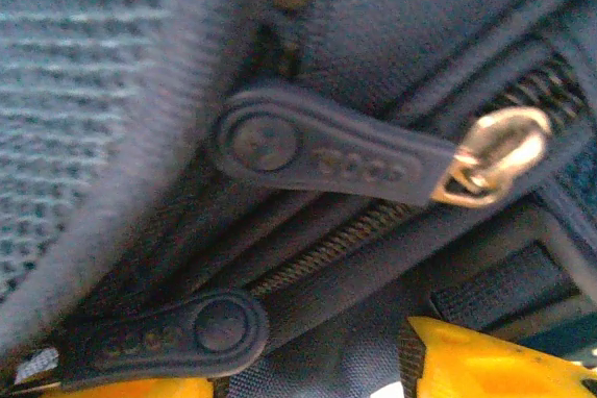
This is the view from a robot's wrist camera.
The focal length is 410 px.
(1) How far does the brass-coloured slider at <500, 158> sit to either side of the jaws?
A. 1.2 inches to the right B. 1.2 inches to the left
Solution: A
